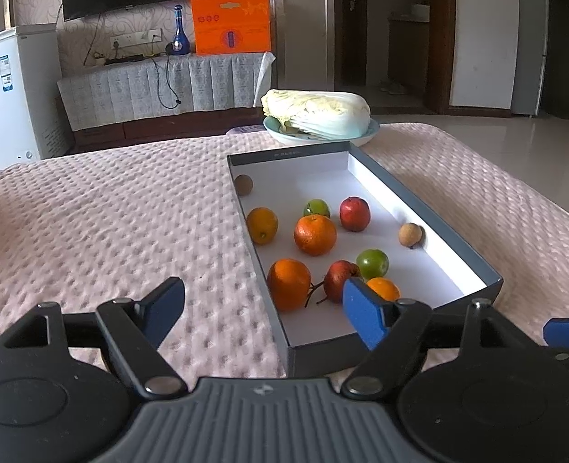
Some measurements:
Check whether the distance from the camera to pixel (x=266, y=155) is below 80 cm. Answer yes or no.

Yes.

Which has the lower depth value, pixel (x=122, y=5) or pixel (x=537, y=316)?

Pixel (x=537, y=316).

Is pixel (x=136, y=89) nearer the camera than pixel (x=214, y=287), or is it the reverse?

Pixel (x=214, y=287).

Quick one: depth of pixel (x=277, y=346)?

23.3 cm.

Work out how far pixel (x=9, y=298) is from the camera's viewpoint.

25.3 cm.

Distance, pixel (x=277, y=346) to pixel (x=214, y=287)?

8.5 cm.

